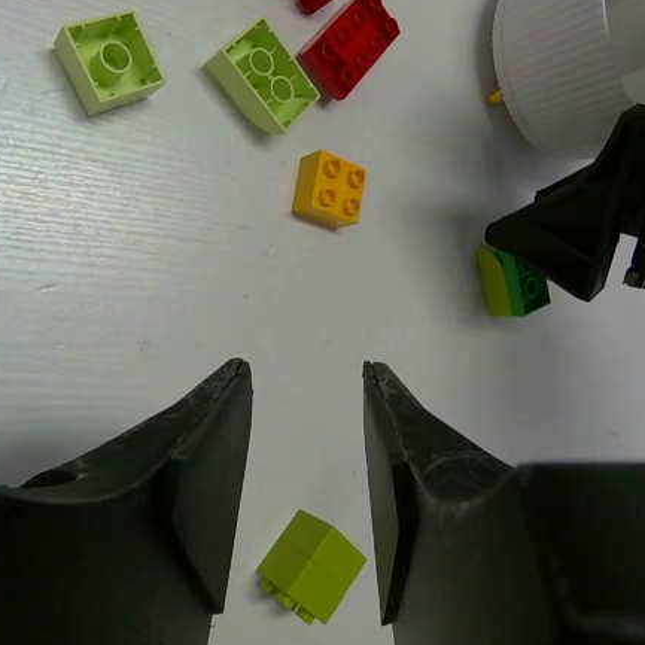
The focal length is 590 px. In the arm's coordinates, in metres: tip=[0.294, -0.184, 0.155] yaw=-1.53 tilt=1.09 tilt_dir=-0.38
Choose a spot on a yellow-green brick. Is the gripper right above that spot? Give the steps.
Yellow-green brick: at (309, 565)
Going straight down, the gripper lands at: (121, 361)
Offset right in the picture ≈ 0.083 m
Offset up in the picture ≈ -0.099 m
Picture right, in the arm's axes = (cos(yaw), sin(yaw)) = (cos(-1.53), sin(-1.53)) = (0.041, -0.999)
Picture up, in the arm's axes = (-sin(yaw), cos(yaw)) = (0.999, 0.041)
Move = offset right * picture right + offset up * picture up = 0.083 * (0.041, -0.999) + (-0.099) * (0.999, 0.041) = (-0.095, -0.087) m
New position = tip + move = (0.294, -0.184) + (-0.095, -0.087) = (0.199, -0.271) m
Length of the move = sqrt((-0.095)^2 + (-0.087)^2) = 0.129 m
Lined up (within 0.02 m)? 0.129 >= 0.02, so no
